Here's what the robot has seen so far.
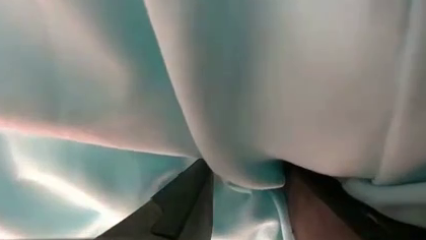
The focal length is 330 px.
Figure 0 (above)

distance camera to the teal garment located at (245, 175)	3.9 inches
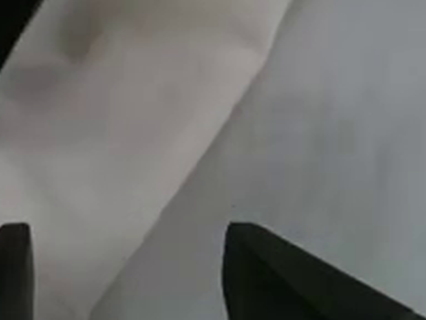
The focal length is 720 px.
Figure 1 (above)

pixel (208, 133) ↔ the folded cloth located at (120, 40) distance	1.1 inches
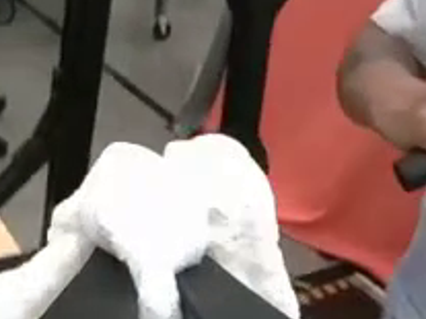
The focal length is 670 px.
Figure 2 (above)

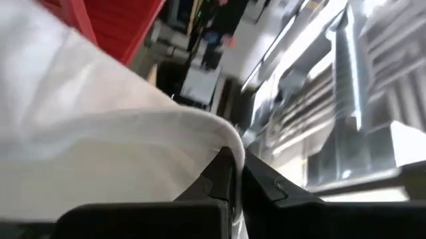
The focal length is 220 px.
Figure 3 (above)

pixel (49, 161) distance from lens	5.4 inches
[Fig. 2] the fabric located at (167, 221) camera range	3.8 inches
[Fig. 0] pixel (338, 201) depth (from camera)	2.9 inches
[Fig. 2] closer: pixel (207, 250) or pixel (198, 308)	Pixel (198, 308)
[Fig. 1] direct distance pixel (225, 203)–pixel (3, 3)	2.3 inches
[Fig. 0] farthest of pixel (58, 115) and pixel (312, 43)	Pixel (58, 115)
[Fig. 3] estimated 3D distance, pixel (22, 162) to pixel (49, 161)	0.6 inches
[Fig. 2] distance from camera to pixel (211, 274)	3.6 inches
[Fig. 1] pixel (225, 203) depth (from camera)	5.5 inches
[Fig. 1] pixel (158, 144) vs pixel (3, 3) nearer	Pixel (3, 3)
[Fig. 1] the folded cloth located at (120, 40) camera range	5.9 inches
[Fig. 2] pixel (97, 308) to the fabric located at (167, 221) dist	0.9 inches
